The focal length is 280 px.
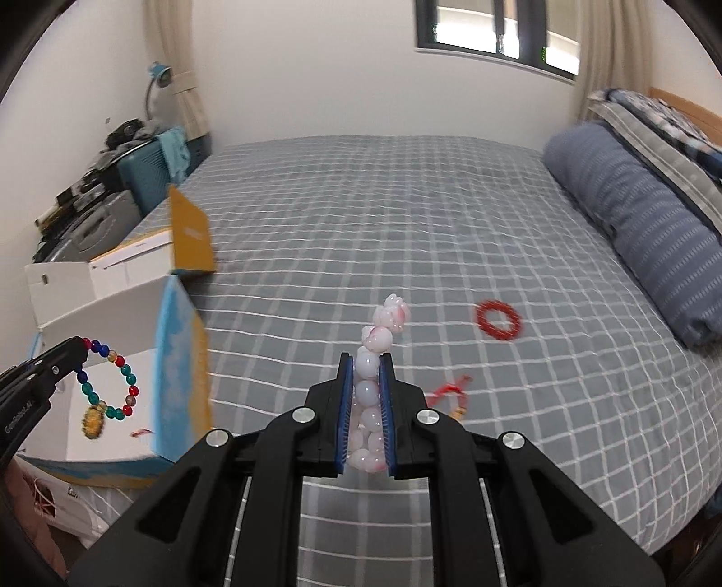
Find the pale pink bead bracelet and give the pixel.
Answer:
(375, 384)

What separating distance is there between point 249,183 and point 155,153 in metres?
0.48

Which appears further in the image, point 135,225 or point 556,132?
point 556,132

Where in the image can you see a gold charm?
(93, 422)

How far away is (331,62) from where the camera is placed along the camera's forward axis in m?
0.81

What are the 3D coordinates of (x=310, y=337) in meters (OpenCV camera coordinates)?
(-0.079, 0.058, 0.366)

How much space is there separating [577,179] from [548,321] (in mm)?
608

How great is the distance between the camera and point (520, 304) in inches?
15.70

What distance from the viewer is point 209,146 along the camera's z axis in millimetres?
1073

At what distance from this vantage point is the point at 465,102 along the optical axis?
0.88 m

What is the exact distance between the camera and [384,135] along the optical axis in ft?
3.36

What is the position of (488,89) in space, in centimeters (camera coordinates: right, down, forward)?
(48.1, -82.1, 81.5)

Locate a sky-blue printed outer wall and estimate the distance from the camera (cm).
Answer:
(181,361), 24.8 cm

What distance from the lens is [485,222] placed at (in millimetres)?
604

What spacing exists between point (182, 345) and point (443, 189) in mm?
728

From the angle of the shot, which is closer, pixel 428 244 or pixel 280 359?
pixel 280 359

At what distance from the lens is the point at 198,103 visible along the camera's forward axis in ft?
2.84

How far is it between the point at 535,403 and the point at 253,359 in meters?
0.36

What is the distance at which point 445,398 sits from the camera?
292mm

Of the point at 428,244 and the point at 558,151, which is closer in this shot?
the point at 428,244
